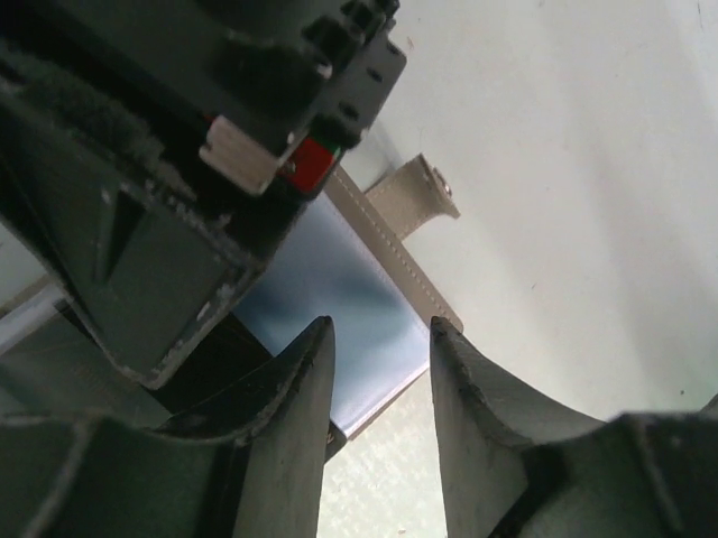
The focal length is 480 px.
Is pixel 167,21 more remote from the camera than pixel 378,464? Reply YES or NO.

NO

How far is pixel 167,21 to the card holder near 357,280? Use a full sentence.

The straight-line distance between pixel 167,21 and the card holder near 357,280 is 11.2 cm.

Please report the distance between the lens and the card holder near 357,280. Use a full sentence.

The card holder near 357,280 appears at a camera distance of 15.9 cm.

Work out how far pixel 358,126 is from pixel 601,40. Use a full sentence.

The vector from pixel 358,126 to pixel 601,40 has a length of 18.0 cm.

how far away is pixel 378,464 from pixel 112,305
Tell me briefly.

Straight-line distance, pixel 112,305 to pixel 378,464: 11.5 cm.

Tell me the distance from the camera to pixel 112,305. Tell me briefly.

The z-distance from the camera to pixel 112,305 is 10.7 cm.

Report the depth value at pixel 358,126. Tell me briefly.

Pixel 358,126 appears at a camera distance of 7.1 cm.

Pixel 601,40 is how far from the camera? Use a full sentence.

The distance from the camera to pixel 601,40 comes out to 19.7 cm.

